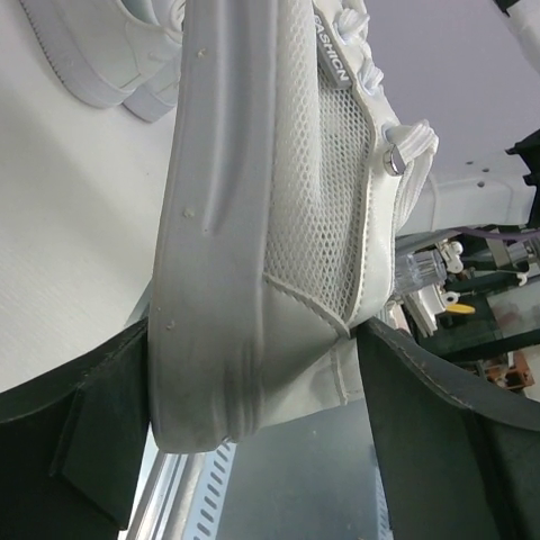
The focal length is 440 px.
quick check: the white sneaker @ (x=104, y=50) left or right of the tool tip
left
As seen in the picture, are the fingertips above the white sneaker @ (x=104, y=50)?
no
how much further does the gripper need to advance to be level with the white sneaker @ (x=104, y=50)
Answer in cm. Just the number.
32.3
